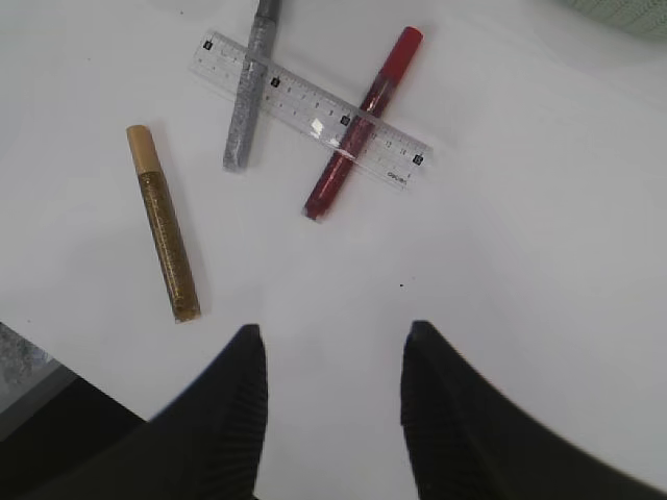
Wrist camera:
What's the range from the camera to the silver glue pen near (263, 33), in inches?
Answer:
13 inches
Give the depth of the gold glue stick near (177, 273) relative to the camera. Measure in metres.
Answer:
0.32 metres
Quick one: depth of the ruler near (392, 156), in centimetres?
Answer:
30 centimetres
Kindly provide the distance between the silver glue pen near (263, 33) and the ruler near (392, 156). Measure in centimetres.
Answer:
11 centimetres
